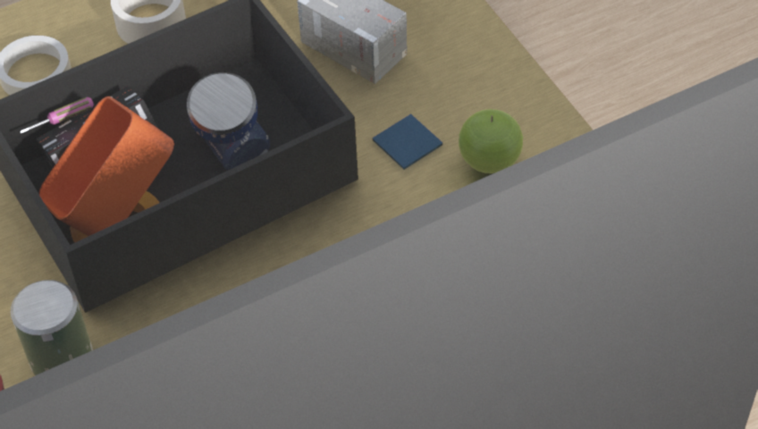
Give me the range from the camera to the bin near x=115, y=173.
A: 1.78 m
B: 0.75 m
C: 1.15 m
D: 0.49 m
A
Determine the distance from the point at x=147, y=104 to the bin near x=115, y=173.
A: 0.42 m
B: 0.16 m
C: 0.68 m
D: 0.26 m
D
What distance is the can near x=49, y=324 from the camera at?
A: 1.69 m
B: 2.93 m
A
